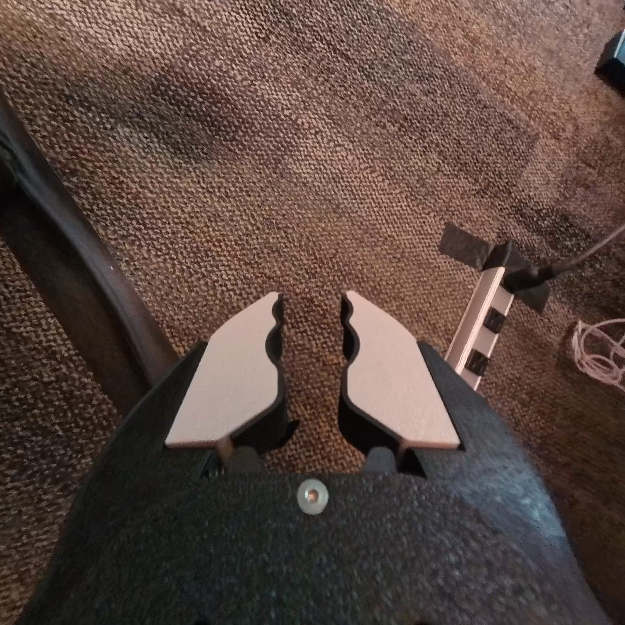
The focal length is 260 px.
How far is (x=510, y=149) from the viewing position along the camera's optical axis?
42.5cm

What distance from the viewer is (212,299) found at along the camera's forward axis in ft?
1.023

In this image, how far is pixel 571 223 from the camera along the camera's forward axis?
1.444 feet

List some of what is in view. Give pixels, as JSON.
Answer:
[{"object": "pale coiled cord", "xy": [598, 352]}]

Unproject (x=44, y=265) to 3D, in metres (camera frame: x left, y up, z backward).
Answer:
(0.285, 0.050, -0.278)

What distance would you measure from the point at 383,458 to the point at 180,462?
0.045 m

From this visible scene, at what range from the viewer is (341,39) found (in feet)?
1.232

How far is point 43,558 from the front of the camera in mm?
258

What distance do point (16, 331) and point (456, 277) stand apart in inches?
20.96

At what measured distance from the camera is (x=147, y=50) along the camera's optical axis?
1.046 feet

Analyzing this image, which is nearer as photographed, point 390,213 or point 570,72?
point 390,213

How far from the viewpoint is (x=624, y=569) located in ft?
1.330

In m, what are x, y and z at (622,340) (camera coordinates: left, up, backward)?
(-0.523, -0.046, -0.442)

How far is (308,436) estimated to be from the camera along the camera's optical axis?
322mm

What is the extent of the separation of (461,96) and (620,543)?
0.741 m

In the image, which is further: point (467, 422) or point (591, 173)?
point (591, 173)

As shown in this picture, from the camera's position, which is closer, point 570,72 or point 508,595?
point 508,595

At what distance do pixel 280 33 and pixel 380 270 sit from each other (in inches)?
13.75
